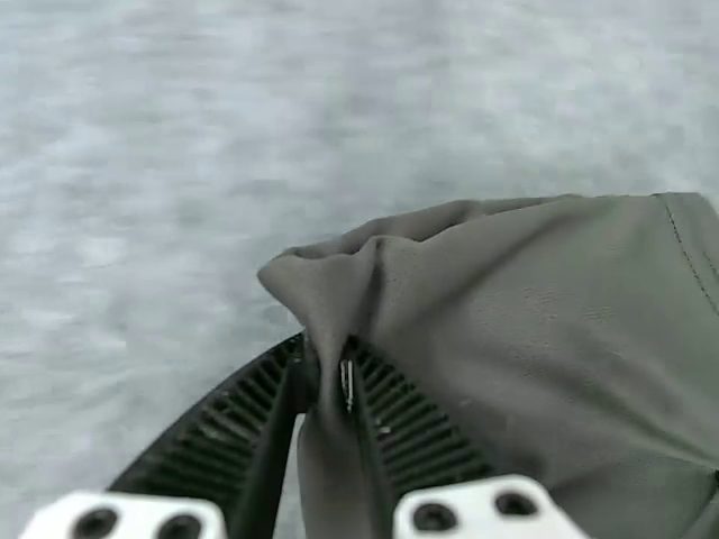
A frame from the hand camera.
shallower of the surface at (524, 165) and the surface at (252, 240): the surface at (252, 240)
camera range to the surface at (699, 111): 254 millimetres
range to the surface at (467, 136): 219 millimetres
